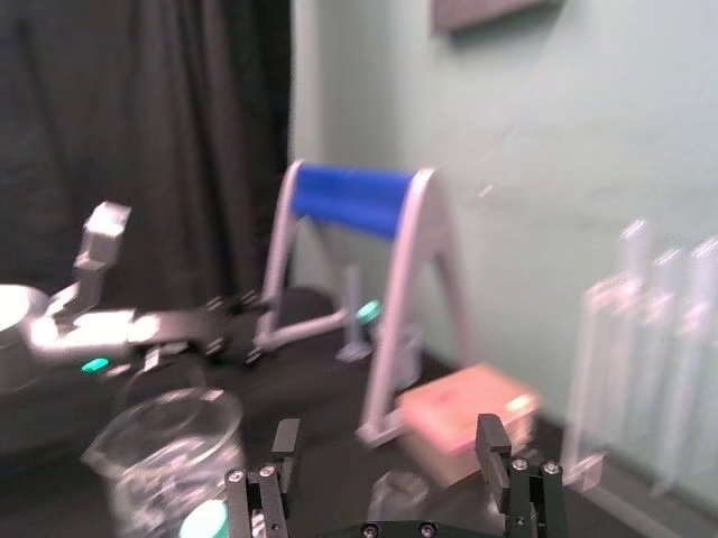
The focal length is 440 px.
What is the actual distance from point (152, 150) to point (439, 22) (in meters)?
0.776

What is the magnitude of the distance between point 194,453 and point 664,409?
0.629 metres

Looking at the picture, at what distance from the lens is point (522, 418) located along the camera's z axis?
432 millimetres

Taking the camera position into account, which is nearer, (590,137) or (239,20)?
(590,137)

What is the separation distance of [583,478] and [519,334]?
0.463 m

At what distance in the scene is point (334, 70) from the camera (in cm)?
120.1

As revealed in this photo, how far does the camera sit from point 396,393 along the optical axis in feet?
1.811

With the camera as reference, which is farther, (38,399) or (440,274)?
(38,399)

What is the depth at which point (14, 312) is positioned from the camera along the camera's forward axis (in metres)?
0.417

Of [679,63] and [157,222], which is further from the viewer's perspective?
[157,222]

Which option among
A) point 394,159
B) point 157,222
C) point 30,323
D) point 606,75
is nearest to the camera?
point 30,323

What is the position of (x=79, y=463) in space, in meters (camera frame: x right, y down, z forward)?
(-0.293, 0.194, 0.451)

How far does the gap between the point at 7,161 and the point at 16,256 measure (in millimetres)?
236

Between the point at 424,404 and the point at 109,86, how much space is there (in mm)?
1127

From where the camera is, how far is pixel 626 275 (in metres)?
0.345

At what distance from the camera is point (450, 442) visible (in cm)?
39.3

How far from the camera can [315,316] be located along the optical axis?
795 mm

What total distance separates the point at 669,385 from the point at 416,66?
2.460ft

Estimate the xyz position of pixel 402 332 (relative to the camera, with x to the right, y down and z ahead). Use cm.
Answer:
(3.9, 5.7, 44.9)

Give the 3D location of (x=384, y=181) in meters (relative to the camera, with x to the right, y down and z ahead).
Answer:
(0.022, -0.102, 0.474)

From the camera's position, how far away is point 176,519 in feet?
0.934

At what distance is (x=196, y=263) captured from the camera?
3.866 ft

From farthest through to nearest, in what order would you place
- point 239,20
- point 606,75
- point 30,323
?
point 239,20, point 606,75, point 30,323
